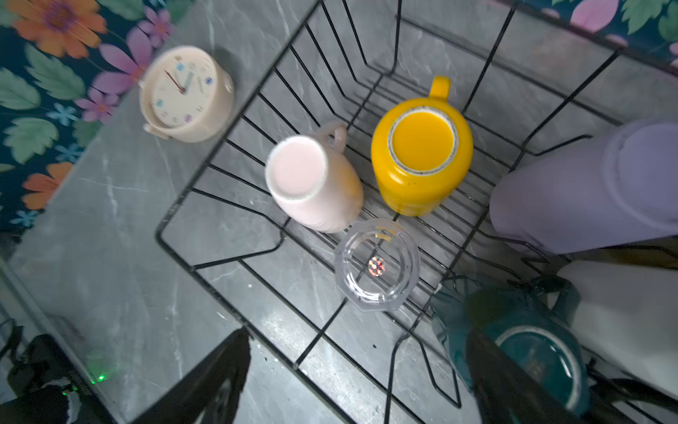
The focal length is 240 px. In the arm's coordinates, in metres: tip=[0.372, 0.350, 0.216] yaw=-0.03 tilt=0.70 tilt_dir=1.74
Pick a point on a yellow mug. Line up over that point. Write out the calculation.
Yellow mug: at (422, 147)
Going straight down, the gripper lands at: (379, 286)
Gap right in the picture: about 0.043 m
Gap up in the picture: about 0.107 m
Picture right, in the arm's axes = (cos(yaw), sin(yaw)) = (cos(-0.03), sin(-0.03)) = (1.000, -0.030)
Picture up, in the arm's axes = (-sin(yaw), cos(yaw)) = (0.030, 1.000)
Move = gap right * picture right + gap up * picture up = 0.043 * (1.000, -0.030) + 0.107 * (0.030, 1.000) = (0.046, 0.106) m
Goal = tip + move = (0.372, 0.350) + (0.046, 0.106) = (0.418, 0.456) m
Length of the move = sqrt(0.046^2 + 0.106^2) = 0.116 m
Lined up already (within 0.02 m)? 0.116 >= 0.02, so no
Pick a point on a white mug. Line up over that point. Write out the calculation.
White mug: at (623, 312)
Going straight down, the gripper lands at: (379, 286)
Gap right in the picture: about 0.173 m
Gap up in the picture: about -0.006 m
Picture right, in the arm's axes = (cos(yaw), sin(yaw)) = (cos(-0.03), sin(-0.03)) = (1.000, -0.030)
Picture up, in the arm's axes = (-sin(yaw), cos(yaw)) = (0.030, 1.000)
Move = gap right * picture right + gap up * picture up = 0.173 * (1.000, -0.030) + (-0.006) * (0.030, 1.000) = (0.173, -0.011) m
Goal = tip + move = (0.372, 0.350) + (0.173, -0.011) = (0.545, 0.339) m
Length of the move = sqrt(0.173^2 + (-0.011)^2) = 0.173 m
Lined up already (within 0.02 m)? 0.173 >= 0.02, so no
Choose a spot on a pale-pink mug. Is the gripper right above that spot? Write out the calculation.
Pale-pink mug: at (311, 179)
Going straight down, the gripper lands at: (379, 286)
Gap right in the picture: about -0.042 m
Gap up in the picture: about 0.087 m
Picture right, in the arm's axes = (cos(yaw), sin(yaw)) = (cos(-0.03), sin(-0.03)) = (1.000, -0.030)
Picture up, in the arm's axes = (-sin(yaw), cos(yaw)) = (0.030, 1.000)
Move = gap right * picture right + gap up * picture up = -0.042 * (1.000, -0.030) + 0.087 * (0.030, 1.000) = (-0.039, 0.088) m
Goal = tip + move = (0.372, 0.350) + (-0.039, 0.088) = (0.333, 0.438) m
Length of the move = sqrt((-0.039)^2 + 0.088^2) = 0.096 m
Lined up (within 0.02 m)? 0.096 >= 0.02, so no
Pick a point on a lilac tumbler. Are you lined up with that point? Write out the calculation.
Lilac tumbler: at (587, 191)
Going straight down, the gripper lands at: (379, 286)
Gap right in the picture: about 0.134 m
Gap up in the picture: about 0.066 m
Picture right, in the arm's axes = (cos(yaw), sin(yaw)) = (cos(-0.03), sin(-0.03)) = (1.000, -0.030)
Picture up, in the arm's axes = (-sin(yaw), cos(yaw)) = (0.030, 1.000)
Move = gap right * picture right + gap up * picture up = 0.134 * (1.000, -0.030) + 0.066 * (0.030, 1.000) = (0.136, 0.062) m
Goal = tip + move = (0.372, 0.350) + (0.136, 0.062) = (0.508, 0.412) m
Length of the move = sqrt(0.136^2 + 0.062^2) = 0.149 m
Lined up (within 0.02 m)? 0.149 >= 0.02, so no
